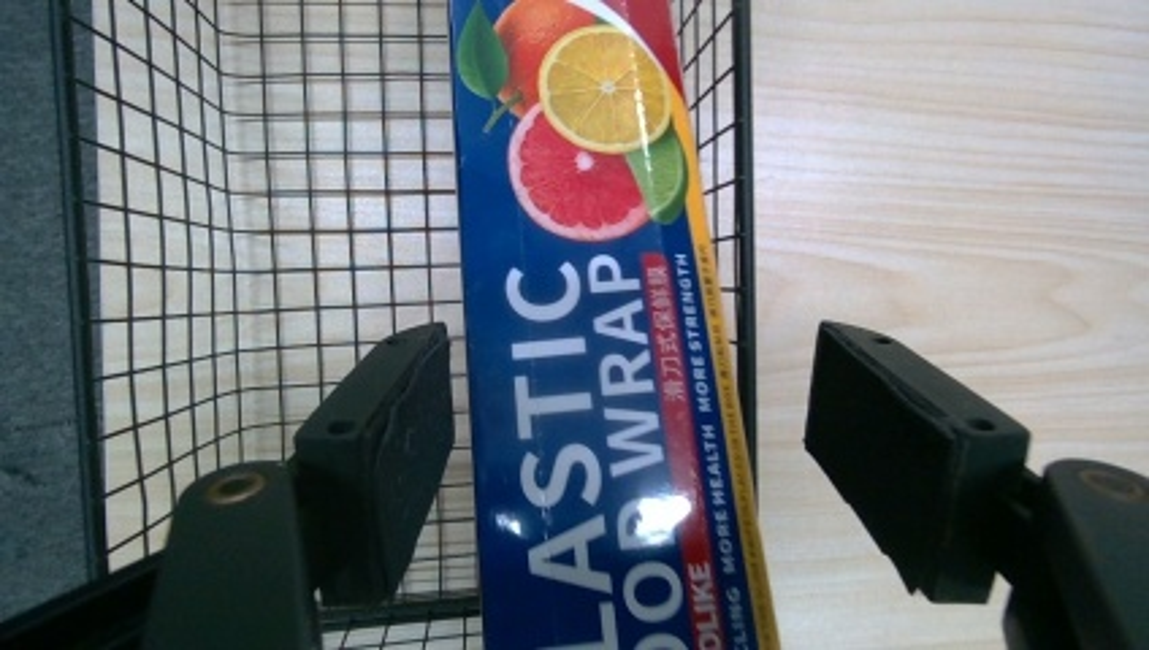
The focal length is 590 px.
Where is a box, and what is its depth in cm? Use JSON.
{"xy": [624, 564], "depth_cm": 9.9}
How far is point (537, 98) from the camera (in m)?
0.121
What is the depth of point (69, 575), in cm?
80.9
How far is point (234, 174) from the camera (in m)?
0.192
